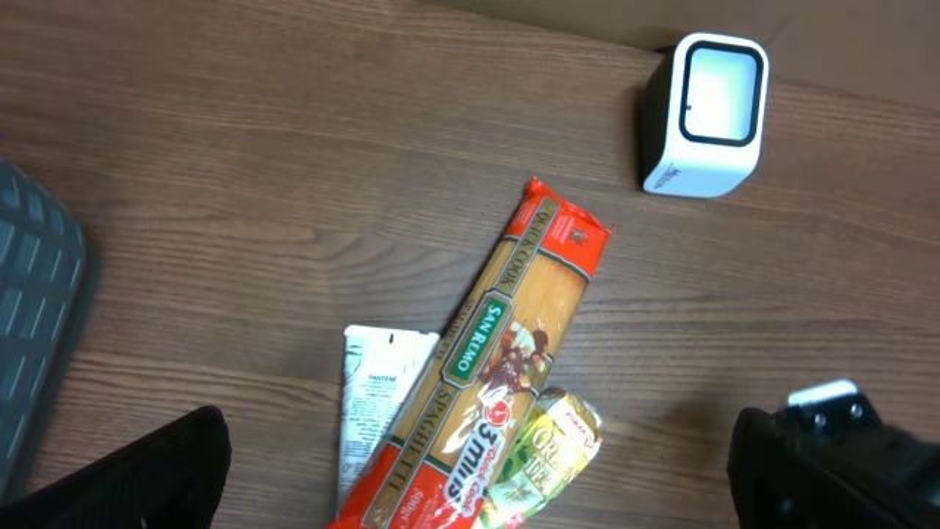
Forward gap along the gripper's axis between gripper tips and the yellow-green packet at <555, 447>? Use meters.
Close to 0.178 m.
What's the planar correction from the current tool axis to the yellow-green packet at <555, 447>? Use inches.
The gripper should go 2.3 in right and 7.7 in down.
